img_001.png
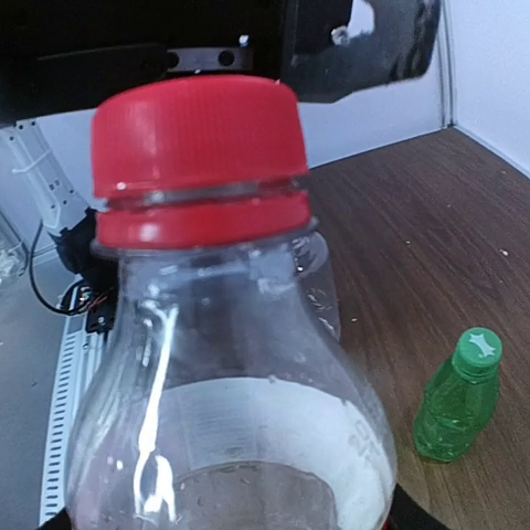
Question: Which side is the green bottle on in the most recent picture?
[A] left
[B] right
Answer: [B]

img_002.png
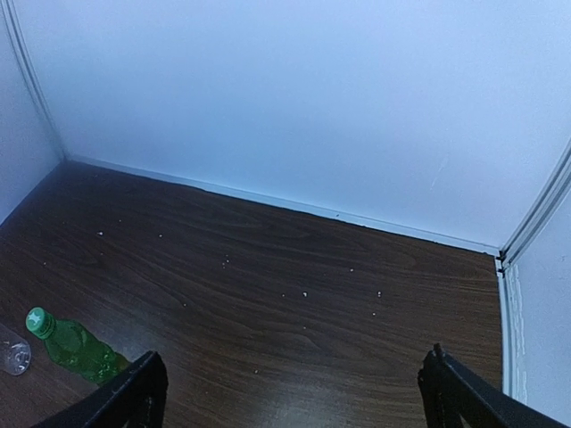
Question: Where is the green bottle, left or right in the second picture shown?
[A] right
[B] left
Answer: [B]

